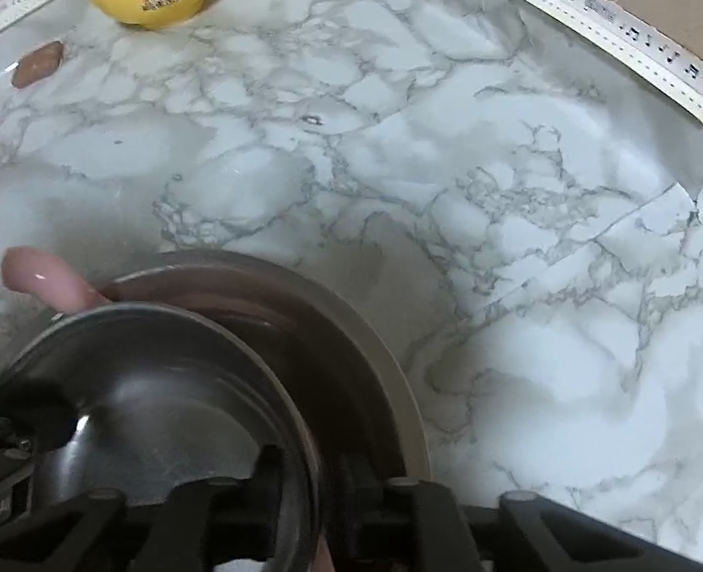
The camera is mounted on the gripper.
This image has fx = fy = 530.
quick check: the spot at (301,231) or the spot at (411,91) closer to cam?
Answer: the spot at (301,231)
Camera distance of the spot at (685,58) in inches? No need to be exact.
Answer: 9 in
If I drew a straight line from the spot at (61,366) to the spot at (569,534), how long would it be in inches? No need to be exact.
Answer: 6 in
